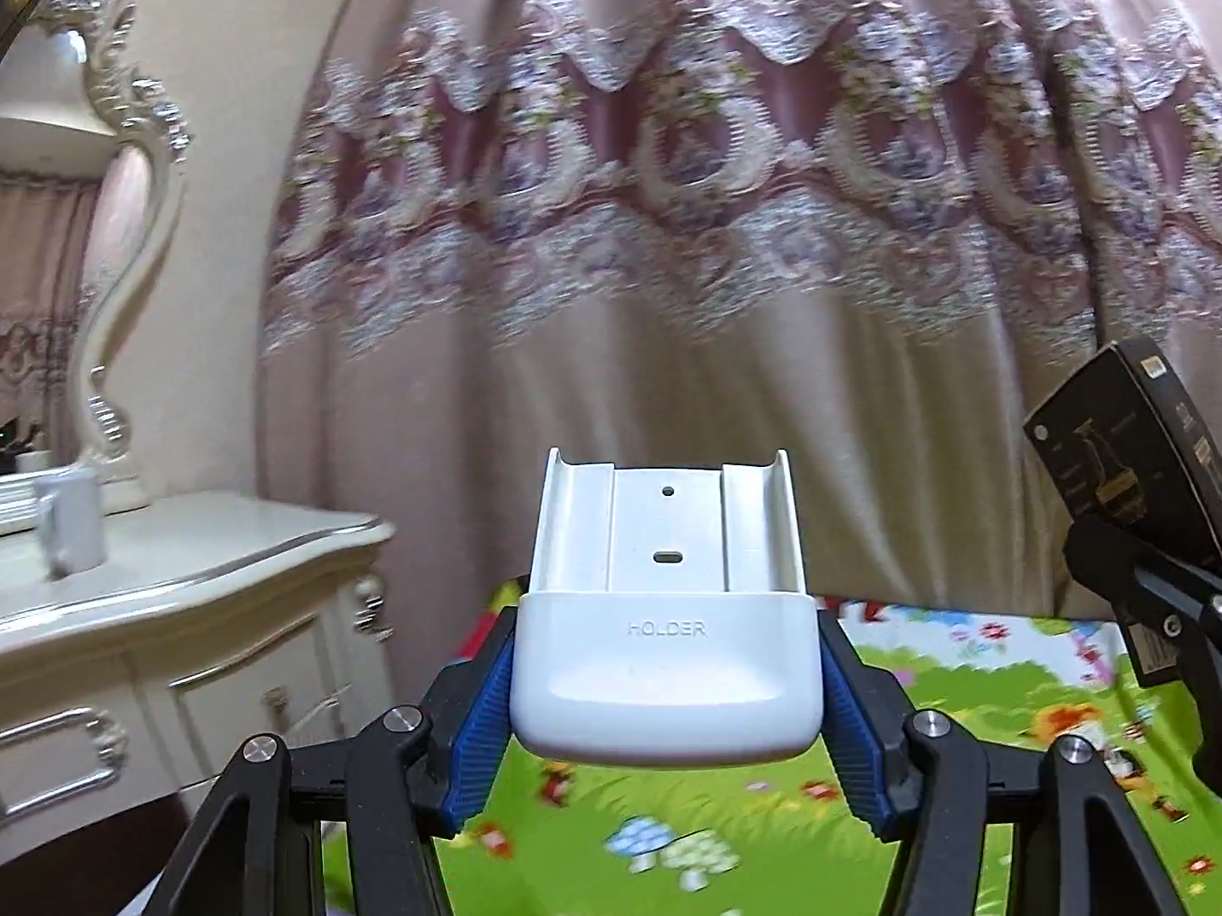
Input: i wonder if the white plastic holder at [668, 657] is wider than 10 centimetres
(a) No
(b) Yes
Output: a
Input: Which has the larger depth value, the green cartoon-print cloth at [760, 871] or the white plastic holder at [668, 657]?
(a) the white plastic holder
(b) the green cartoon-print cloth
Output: b
